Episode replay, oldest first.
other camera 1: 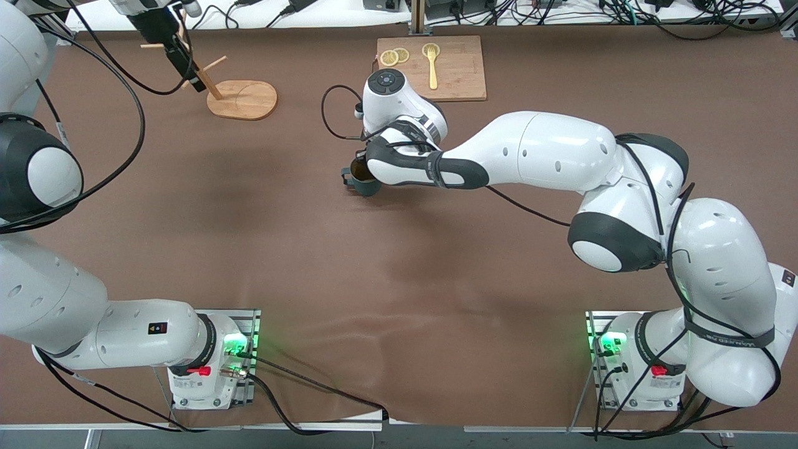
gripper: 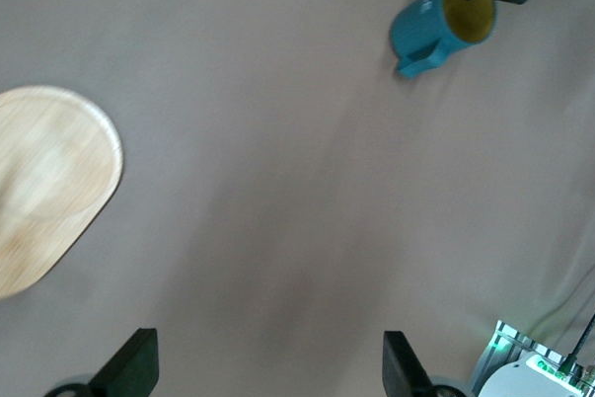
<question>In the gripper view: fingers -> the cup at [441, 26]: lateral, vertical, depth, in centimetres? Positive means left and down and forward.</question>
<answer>(-16.7, -21.8, +26.6)</answer>
